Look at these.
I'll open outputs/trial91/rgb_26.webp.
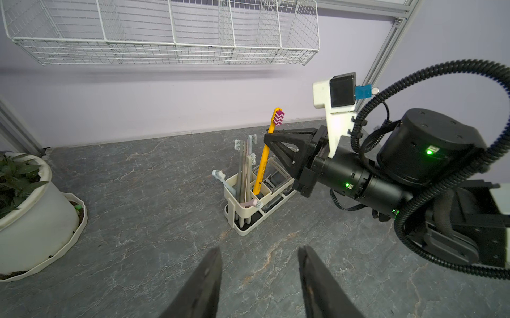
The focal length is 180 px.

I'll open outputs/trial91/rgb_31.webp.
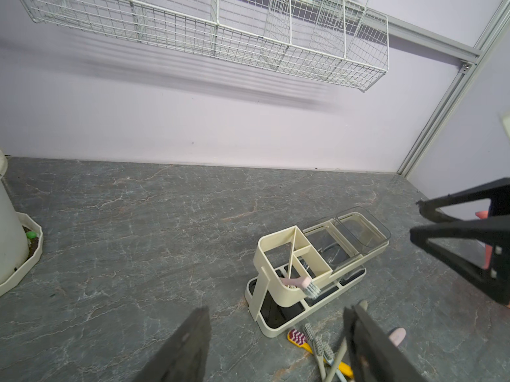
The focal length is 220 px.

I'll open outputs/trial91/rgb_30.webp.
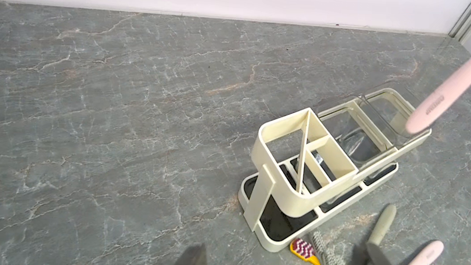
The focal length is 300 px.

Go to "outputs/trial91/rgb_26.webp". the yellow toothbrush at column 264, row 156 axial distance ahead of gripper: 21.8 cm.
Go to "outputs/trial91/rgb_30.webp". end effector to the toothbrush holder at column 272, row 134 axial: 19.5 cm.
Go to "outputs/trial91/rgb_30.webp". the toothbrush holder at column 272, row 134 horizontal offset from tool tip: 0.3 cm to the left.
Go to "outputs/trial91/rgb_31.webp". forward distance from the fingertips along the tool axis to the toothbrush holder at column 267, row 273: 14.0 cm.
